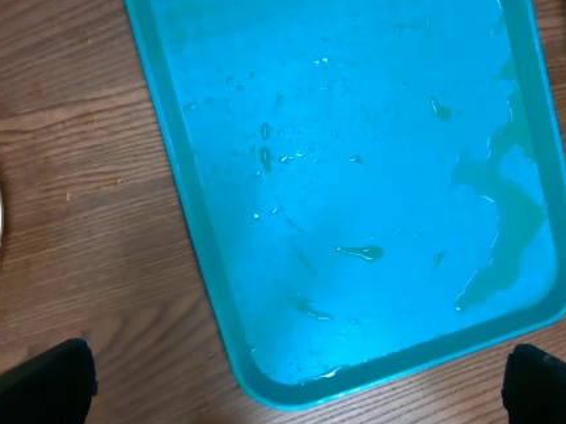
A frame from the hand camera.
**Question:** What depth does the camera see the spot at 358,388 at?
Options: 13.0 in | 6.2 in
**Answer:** 13.0 in

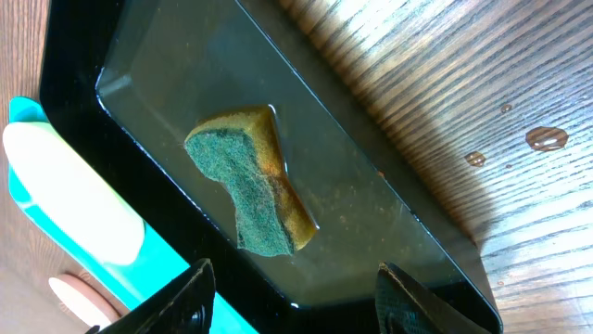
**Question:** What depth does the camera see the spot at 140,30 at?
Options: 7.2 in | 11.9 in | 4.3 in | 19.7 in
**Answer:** 7.2 in

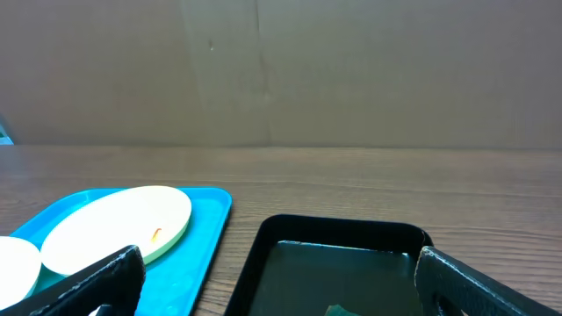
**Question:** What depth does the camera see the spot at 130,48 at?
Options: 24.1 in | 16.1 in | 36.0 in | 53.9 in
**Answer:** 24.1 in

